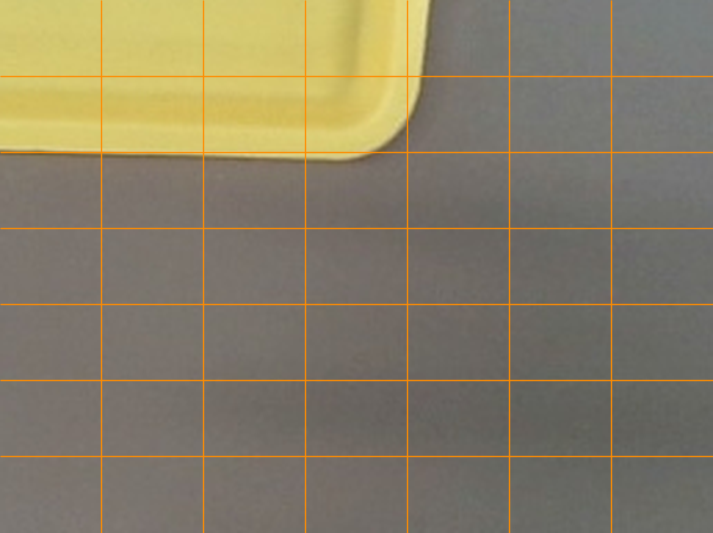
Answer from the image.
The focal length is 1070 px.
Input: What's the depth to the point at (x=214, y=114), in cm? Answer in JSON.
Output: {"result_cm": 51.6}
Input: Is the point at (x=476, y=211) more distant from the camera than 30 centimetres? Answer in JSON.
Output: {"result": true}
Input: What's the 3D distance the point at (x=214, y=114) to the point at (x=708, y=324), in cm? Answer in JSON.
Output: {"result_cm": 29.6}
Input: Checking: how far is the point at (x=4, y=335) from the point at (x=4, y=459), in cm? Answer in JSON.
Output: {"result_cm": 7.3}
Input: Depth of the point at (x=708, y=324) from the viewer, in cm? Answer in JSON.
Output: {"result_cm": 61.4}
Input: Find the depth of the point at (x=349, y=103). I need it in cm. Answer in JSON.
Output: {"result_cm": 52.8}
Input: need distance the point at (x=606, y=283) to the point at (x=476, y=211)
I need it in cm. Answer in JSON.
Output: {"result_cm": 8.5}
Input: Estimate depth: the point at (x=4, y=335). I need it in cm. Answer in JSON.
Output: {"result_cm": 53.6}
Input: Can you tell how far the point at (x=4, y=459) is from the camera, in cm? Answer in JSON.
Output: {"result_cm": 55.7}
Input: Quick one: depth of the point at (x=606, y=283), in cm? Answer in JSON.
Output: {"result_cm": 59.4}
